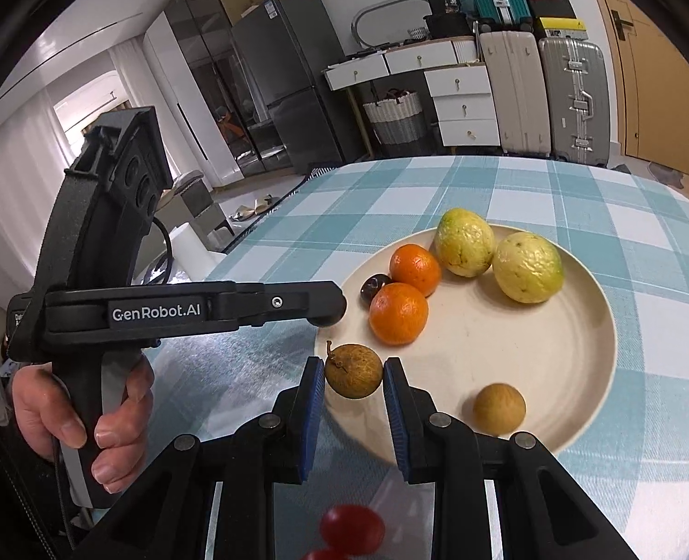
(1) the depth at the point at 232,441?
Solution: about 0.064 metres
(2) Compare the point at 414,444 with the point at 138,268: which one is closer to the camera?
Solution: the point at 414,444
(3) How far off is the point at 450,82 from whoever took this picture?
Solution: about 1.259 metres
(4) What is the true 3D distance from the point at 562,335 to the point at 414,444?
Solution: about 0.153 metres
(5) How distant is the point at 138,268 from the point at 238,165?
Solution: about 2.698 metres
